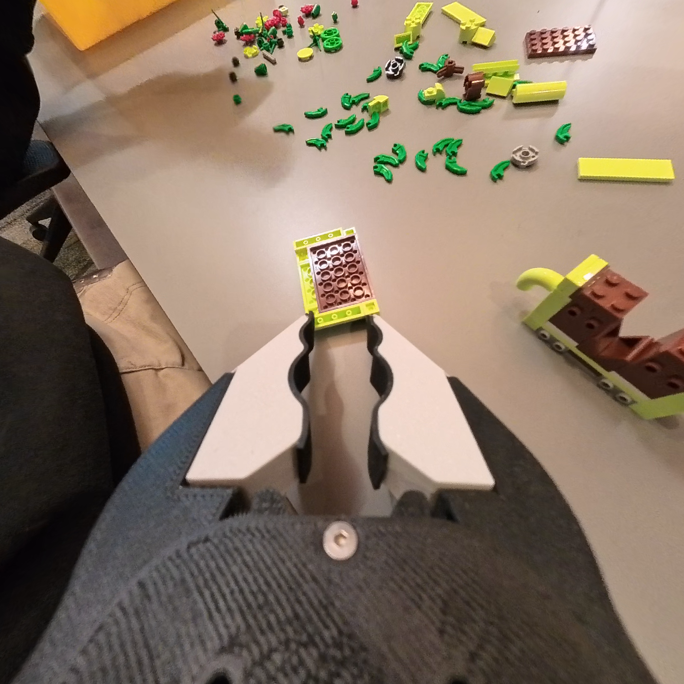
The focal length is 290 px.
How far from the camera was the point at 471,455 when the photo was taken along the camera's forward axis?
0.068 metres

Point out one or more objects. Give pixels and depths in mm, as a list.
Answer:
- partly built brown-and-lime model [607,340]: 130 mm
- flat lime-and-brown plate assembly [338,281]: 164 mm
- long lime tile [625,169]: 176 mm
- yellow box [96,18]: 342 mm
- brown plate [560,40]: 233 mm
- grey table [185,166]: 241 mm

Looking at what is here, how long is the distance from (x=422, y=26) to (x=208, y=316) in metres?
0.342

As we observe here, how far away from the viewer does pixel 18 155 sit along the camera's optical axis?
10.65 inches

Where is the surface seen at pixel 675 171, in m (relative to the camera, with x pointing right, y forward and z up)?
(0.202, 0.174, 0.103)

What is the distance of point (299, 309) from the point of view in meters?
0.173

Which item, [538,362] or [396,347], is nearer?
[396,347]

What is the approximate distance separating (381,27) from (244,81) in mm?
146

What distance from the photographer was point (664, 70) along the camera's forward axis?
20.8cm

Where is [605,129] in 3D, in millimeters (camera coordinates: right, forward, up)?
(178, 194, 144)

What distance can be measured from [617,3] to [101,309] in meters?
0.521

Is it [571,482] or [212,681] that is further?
[571,482]

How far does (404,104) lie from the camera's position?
0.234m

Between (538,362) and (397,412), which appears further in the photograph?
(538,362)

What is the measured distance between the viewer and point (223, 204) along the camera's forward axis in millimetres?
217

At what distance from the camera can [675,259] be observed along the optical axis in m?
0.153

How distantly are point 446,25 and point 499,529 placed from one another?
0.404 metres

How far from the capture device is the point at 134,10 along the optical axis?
14.11 inches
